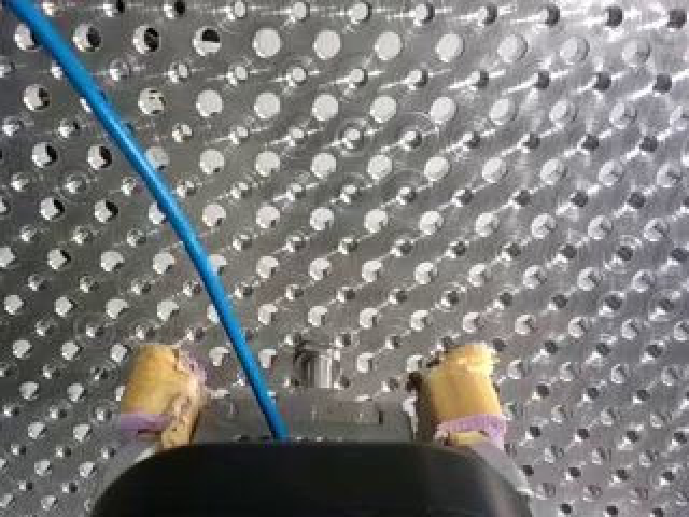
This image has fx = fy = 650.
Q: how far apart the small post at (313,360) and the spot at (672,406)
Write numbers in words.
A: One hundred forty-six millimetres.
Q: What is the depth value of the small post at (313,360)? Write numbers in words.
A: Two hundred fifty-one millimetres.
Q: Let me know the depth of the spot at (476,268). Write numbers in words.
A: Two hundred forty-six millimetres.
Q: Between the spot at (638,259) and the spot at (476,268), what's the distance? Write numbers in words.
A: Fifty-eight millimetres.
